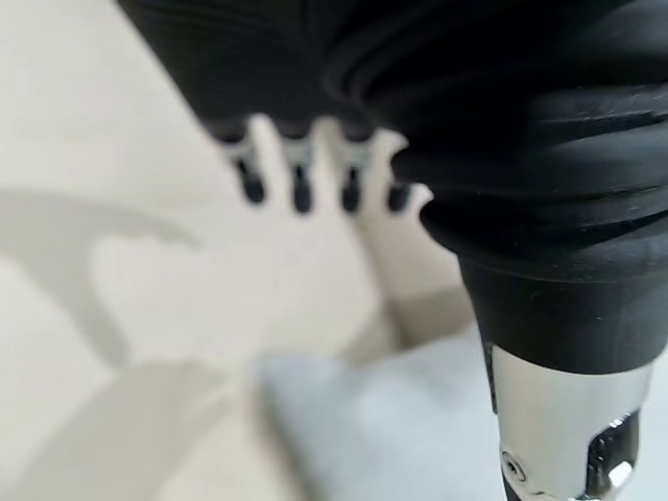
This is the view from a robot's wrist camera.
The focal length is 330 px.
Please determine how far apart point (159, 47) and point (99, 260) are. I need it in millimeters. ~256 mm.
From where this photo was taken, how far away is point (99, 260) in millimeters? ~297 mm.
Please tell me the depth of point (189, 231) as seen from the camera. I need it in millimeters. ~359 mm.
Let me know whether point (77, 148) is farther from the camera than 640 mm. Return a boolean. False
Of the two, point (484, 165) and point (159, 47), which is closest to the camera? Point (484, 165).
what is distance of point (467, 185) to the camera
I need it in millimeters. ~70 mm.
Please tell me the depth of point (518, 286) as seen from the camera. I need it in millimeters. ~84 mm.
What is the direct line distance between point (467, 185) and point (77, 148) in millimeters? ~373 mm.
